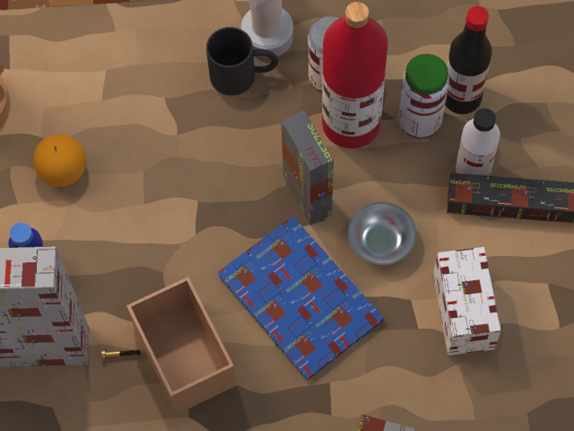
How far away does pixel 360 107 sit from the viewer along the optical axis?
2.06 m

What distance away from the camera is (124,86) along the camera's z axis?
2.23m

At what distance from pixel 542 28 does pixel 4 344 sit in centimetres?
94.7

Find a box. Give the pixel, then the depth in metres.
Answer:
[307, 167], 1.966 metres

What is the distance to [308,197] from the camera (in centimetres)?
204.9

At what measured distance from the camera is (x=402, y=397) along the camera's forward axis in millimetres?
2019

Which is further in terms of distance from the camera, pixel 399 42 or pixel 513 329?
pixel 399 42

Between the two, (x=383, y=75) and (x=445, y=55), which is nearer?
(x=383, y=75)

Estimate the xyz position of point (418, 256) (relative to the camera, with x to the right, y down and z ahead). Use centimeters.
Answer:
(18.9, 5.9, 210.4)

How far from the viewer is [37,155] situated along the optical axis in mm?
2112

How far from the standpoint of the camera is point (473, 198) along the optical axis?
6.878 ft

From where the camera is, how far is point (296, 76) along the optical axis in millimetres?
2227

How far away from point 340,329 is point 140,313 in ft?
0.92

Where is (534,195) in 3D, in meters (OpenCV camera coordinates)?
(0.355, -0.029, 2.097)

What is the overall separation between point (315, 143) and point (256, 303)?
0.828 ft

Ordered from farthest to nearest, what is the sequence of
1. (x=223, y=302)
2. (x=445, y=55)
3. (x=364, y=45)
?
(x=445, y=55) → (x=223, y=302) → (x=364, y=45)

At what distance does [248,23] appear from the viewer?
222.6cm

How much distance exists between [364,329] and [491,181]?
0.29 meters
